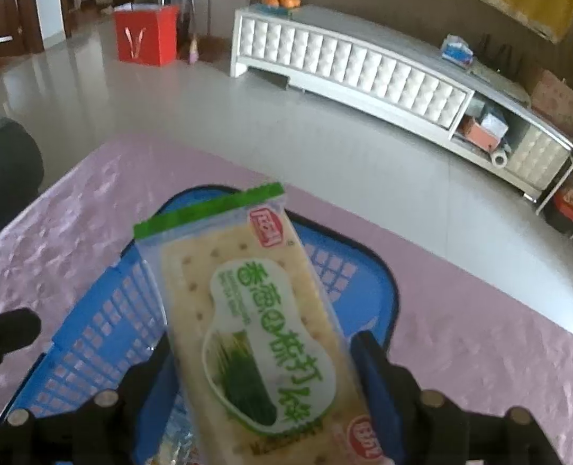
- Farther one, the surface at <101, 346> or the surface at <46, 239>?
- the surface at <46, 239>
- What is the distance between the camera and the surface at <427, 289>?
- roughly 33.6 cm
- In this picture, how far from the camera is the surface at <326, 84>?
- roughly 134.8 cm
- what is distance between the surface at <101, 346> and the surface at <83, 200>
- roughly 22.1 cm
- If I drew a straight line from the surface at <312, 123> to the surface at <326, 84>, how long would it be?
- roughly 22.9 cm
- How far apart, point to point, are the surface at <427, 289> and the surface at <389, 63>?
- roughly 116.7 cm
- Can you tell how far the surface at <389, 63> is from the camera?
- roughly 117.0 cm
